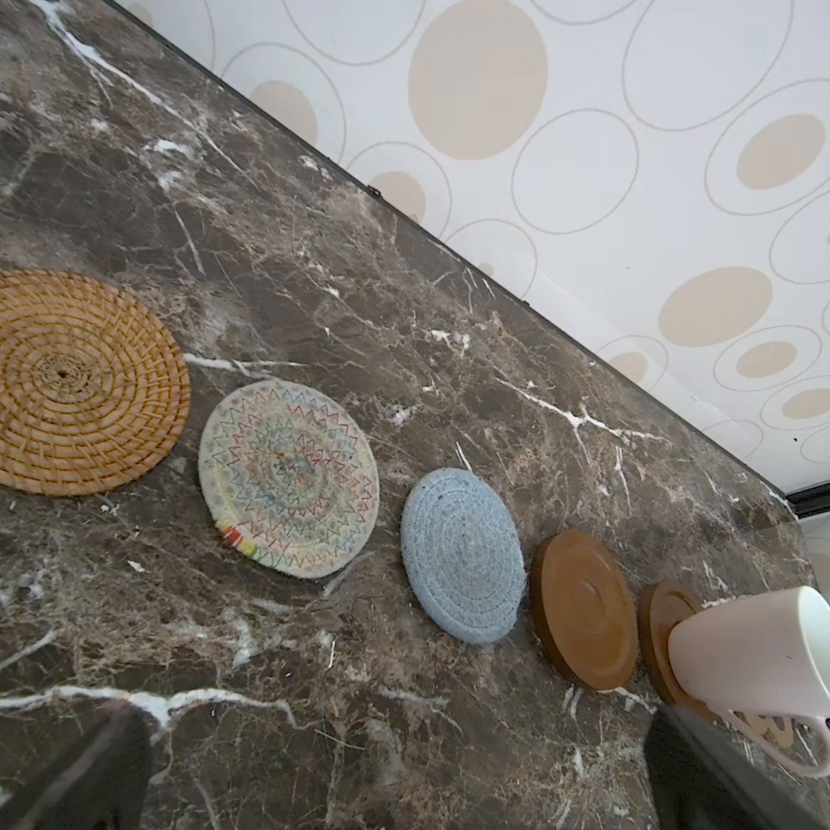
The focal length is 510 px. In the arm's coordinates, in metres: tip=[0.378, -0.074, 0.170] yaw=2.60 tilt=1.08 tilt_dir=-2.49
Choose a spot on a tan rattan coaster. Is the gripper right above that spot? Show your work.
Tan rattan coaster: at (47, 365)
Spot straight below the gripper: (173, 750)
Offset right in the picture ≈ -0.084 m
Offset up in the picture ≈ 0.143 m
Picture right, in the arm's axes = (cos(yaw), sin(yaw)) = (cos(2.60), sin(2.60)) = (-0.857, 0.516)
Picture up, in the arm's axes = (-sin(yaw), cos(yaw)) = (-0.516, -0.857)
Move = offset right * picture right + offset up * picture up = -0.084 * (-0.857, 0.516) + 0.143 * (-0.516, -0.857) = (-0.002, -0.166) m
Target = tip + move = (0.378, -0.074) + (-0.002, -0.166) = (0.376, -0.240) m
Length of the move = sqrt((-0.002)^2 + (-0.166)^2) = 0.166 m
Lined up (within 0.02 m)? 0.166 >= 0.02, so no
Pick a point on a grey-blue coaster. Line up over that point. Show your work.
Grey-blue coaster: at (458, 528)
Spot straight below the gripper: (173, 750)
Offset right in the picture ≈ 0.155 m
Offset up in the picture ≈ 0.118 m
Picture right, in the arm's axes = (cos(yaw), sin(yaw)) = (cos(2.60), sin(2.60)) = (-0.857, 0.516)
Picture up, in the arm's axes = (-sin(yaw), cos(yaw)) = (-0.516, -0.857)
Move = offset right * picture right + offset up * picture up = 0.155 * (-0.857, 0.516) + 0.118 * (-0.516, -0.857) = (-0.194, -0.021) m
Target = tip + move = (0.378, -0.074) + (-0.194, -0.021) = (0.184, -0.095) m
Length of the move = sqrt((-0.194)^2 + (-0.021)^2) = 0.195 m
Already lined up (within 0.02 m)? 0.195 >= 0.02, so no
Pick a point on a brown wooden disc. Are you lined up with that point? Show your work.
Brown wooden disc: at (669, 603)
Spot straight below the gripper: (173, 750)
Offset right in the picture ≈ 0.394 m
Offset up in the picture ≈ 0.099 m
Picture right, in the arm's axes = (cos(yaw), sin(yaw)) = (cos(2.60), sin(2.60)) = (-0.857, 0.516)
Picture up, in the arm's axes = (-sin(yaw), cos(yaw)) = (-0.516, -0.857)
Move = offset right * picture right + offset up * picture up = 0.394 * (-0.857, 0.516) + 0.099 * (-0.516, -0.857) = (-0.389, 0.118) m
Target = tip + move = (0.378, -0.074) + (-0.389, 0.118) = (-0.011, 0.044) m
Length of the move = sqrt((-0.389)^2 + 0.118^2) = 0.407 m
Lined up (within 0.02 m)? 0.407 >= 0.02, so no
